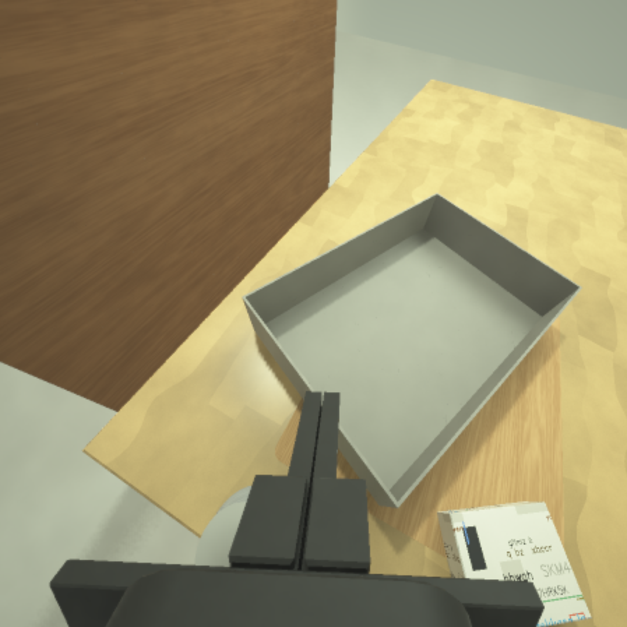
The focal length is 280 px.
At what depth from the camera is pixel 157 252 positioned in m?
0.61

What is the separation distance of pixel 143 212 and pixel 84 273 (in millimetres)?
139

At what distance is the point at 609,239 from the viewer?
1.229 feet

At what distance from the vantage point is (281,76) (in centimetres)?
66.4

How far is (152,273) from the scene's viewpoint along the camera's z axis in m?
0.63

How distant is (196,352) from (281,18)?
755 millimetres

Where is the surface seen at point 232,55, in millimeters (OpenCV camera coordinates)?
(-156, -513, 533)

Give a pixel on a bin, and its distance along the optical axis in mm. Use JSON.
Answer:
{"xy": [408, 333], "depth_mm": 297}

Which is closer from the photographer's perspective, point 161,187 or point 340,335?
point 340,335

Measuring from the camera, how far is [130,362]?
2.307 ft

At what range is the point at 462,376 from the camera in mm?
272

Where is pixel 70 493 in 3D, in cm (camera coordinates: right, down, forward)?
(-65.9, 49.0, 91.7)

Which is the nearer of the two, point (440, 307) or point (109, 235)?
point (440, 307)

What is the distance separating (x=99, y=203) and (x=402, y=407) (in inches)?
21.34

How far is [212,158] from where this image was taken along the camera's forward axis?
0.61m

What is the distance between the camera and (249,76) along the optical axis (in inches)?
23.14

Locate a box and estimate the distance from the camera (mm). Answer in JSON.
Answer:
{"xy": [514, 553], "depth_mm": 187}

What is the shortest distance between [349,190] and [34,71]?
406 mm
